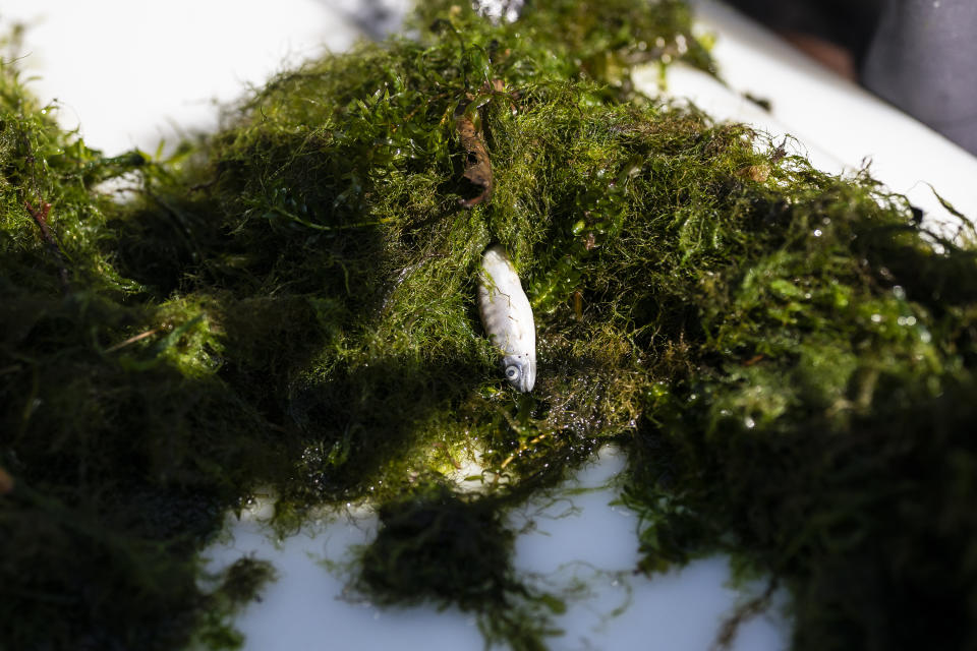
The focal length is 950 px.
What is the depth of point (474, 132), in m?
0.306
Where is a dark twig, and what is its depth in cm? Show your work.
Pixel: (49, 238)
Edges: (30, 201), (68, 288)
Span in pixels = sqrt((68 - 30)^2 + (288 - 201)^2) = 95 px
Real span: about 3.1 cm
Depth = focal length * real span / span in pixels = 950 * 3.1 / 95 = 31.0 cm
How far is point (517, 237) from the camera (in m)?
0.307
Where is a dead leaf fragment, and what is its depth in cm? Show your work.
Pixel: (474, 160)
Edges: (465, 115), (482, 200)
Span in pixels = sqrt((482 - 465)^2 + (200 - 115)^2) = 87 px
Real span: about 2.8 cm
Depth = focal length * real span / span in pixels = 950 * 2.8 / 87 = 30.6 cm
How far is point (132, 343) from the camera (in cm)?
28.0
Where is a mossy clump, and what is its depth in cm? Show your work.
Pixel: (440, 551)
Edges: (364, 551), (511, 553)
Span in pixels = sqrt((511 - 364)^2 + (553 - 551)^2) = 147 px
Real span: about 4.0 cm
Depth = focal length * real span / span in pixels = 950 * 4.0 / 147 = 25.9 cm
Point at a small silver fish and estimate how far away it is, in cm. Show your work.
Pixel: (508, 317)
Edges: (490, 246), (526, 391)
Span in pixels = sqrt((526 - 490)^2 + (391 - 246)^2) = 149 px
Real span: about 4.7 cm
Depth = focal length * real span / span in pixels = 950 * 4.7 / 149 = 30.0 cm
